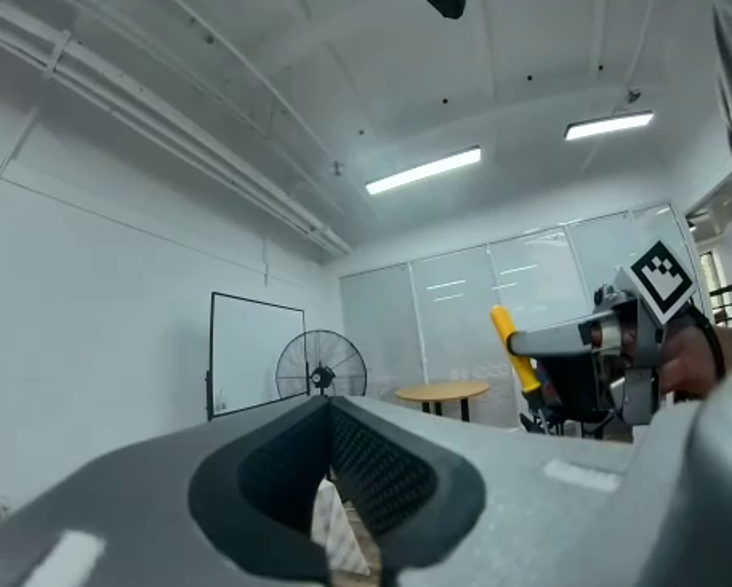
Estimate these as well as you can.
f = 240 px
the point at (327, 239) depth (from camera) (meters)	2.95
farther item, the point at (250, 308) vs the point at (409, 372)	point at (409, 372)
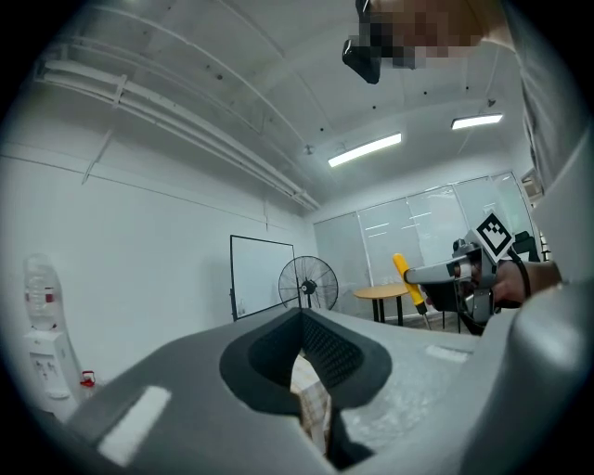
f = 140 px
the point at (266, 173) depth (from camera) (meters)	1.83
